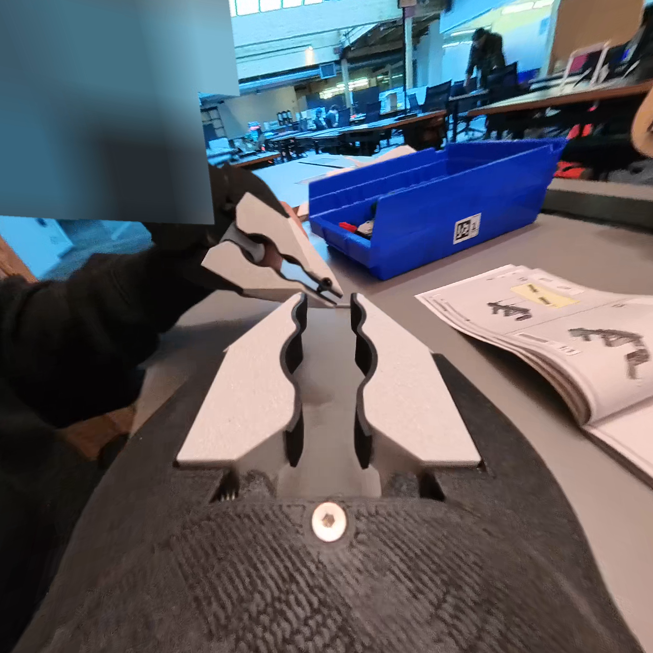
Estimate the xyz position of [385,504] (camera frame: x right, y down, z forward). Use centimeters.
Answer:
(1.1, 3.2, 5.3)

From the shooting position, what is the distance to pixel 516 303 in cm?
27.5

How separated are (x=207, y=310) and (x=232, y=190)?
0.216 metres

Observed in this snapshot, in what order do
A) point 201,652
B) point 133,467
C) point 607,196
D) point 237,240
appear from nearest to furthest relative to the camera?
point 201,652, point 133,467, point 237,240, point 607,196

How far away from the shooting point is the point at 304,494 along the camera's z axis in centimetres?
17.4

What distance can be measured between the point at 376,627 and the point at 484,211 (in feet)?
1.387

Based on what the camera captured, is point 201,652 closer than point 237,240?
Yes

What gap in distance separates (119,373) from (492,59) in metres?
5.687

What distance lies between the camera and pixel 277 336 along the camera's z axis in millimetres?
101

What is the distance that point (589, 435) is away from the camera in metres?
0.168

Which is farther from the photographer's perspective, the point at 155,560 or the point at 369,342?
the point at 369,342

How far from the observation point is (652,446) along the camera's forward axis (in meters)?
0.155

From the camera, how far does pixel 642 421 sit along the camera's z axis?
0.166 m

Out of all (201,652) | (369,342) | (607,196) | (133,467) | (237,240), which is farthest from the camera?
(607,196)

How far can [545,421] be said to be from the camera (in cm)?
18.1

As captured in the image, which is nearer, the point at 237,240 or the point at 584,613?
the point at 584,613

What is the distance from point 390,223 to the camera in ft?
1.036

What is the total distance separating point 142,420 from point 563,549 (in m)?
0.284

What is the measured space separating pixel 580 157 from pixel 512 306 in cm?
225.5

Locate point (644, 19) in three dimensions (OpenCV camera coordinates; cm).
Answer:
(178.0, -173.0, 156.4)

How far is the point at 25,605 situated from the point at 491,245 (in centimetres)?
51.4

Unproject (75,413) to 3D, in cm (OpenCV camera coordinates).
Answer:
(-27.7, 9.4, 32.1)

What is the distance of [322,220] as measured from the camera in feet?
1.498
